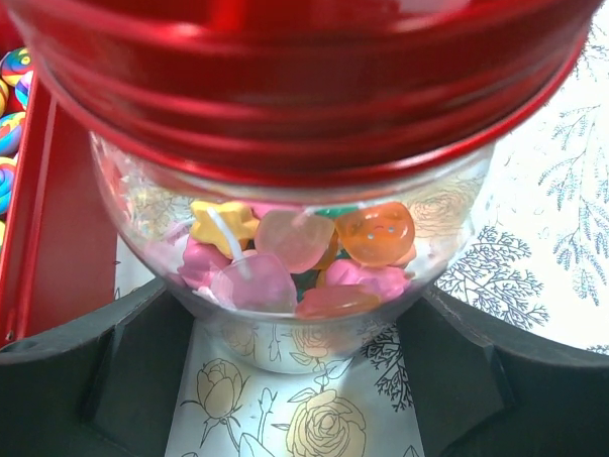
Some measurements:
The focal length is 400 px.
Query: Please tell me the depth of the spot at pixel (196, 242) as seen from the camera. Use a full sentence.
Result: The image puts the spot at pixel (196, 242) at a depth of 67 mm.
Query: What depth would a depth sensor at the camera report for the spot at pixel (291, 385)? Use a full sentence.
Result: Measured from the camera, the spot at pixel (291, 385) is 138 mm away.
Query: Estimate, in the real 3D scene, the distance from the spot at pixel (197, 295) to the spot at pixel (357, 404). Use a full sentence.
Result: The real-world distance between the spot at pixel (197, 295) and the spot at pixel (357, 404) is approximately 36 mm.
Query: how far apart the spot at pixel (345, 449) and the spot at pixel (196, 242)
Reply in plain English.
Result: Straight-line distance, the spot at pixel (345, 449) to the spot at pixel (196, 242): 40 mm.
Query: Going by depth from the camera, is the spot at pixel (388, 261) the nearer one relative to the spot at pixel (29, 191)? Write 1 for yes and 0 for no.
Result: 1
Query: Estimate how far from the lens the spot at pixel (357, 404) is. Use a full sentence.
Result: Relative to the camera, the spot at pixel (357, 404) sits at a depth of 50 mm.
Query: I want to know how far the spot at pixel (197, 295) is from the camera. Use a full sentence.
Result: The depth of the spot at pixel (197, 295) is 73 mm.
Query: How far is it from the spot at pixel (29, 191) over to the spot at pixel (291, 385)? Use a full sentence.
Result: The spot at pixel (29, 191) and the spot at pixel (291, 385) sit about 101 mm from each other.
